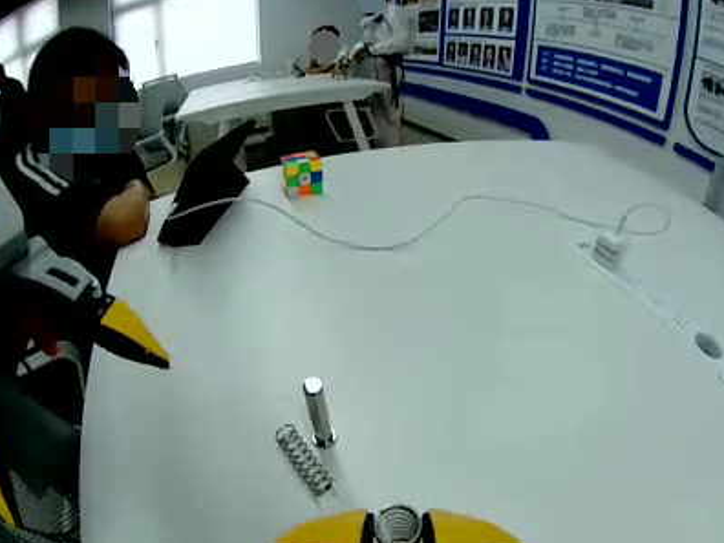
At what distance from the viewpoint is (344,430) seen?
0.244 meters

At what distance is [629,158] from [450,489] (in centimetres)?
235.4

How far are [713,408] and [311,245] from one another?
462 millimetres

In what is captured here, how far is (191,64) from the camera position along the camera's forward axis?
352.1 cm

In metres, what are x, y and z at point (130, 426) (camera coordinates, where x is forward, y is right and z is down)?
(0.246, -0.186, 0.113)

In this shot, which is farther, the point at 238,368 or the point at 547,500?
the point at 238,368

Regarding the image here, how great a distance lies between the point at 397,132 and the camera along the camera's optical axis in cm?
257.2

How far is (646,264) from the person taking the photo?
0.415 m

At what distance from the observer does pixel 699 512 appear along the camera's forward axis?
0.490 feet

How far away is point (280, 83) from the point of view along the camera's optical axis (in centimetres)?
243.8

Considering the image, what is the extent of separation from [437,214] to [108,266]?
501 mm

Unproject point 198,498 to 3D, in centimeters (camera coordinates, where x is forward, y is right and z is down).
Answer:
(20.0, -11.0, 14.0)

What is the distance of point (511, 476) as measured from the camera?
205 millimetres

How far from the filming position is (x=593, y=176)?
0.706 metres

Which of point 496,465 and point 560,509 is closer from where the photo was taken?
point 560,509

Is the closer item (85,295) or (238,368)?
(85,295)

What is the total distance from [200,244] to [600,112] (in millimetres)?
2385

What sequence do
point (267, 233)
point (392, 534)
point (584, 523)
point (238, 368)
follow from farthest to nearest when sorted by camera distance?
point (267, 233) → point (238, 368) → point (584, 523) → point (392, 534)

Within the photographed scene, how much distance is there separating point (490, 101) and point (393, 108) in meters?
1.000

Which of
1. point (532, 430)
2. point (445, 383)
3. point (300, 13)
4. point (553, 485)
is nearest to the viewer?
point (553, 485)

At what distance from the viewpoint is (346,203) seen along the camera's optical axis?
55.0 cm

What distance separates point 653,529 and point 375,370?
0.784 ft

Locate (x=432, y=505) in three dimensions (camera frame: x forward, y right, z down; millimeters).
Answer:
(194, 40, 137)
